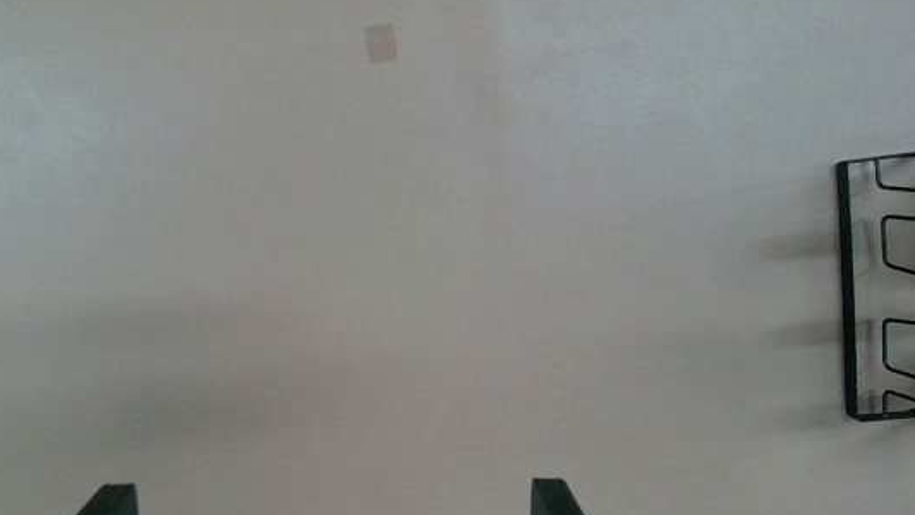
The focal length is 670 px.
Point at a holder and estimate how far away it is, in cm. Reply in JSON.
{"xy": [883, 287], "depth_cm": 56.3}
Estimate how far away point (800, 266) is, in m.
0.563
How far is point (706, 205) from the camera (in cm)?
55.9
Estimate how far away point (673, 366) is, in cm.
57.4
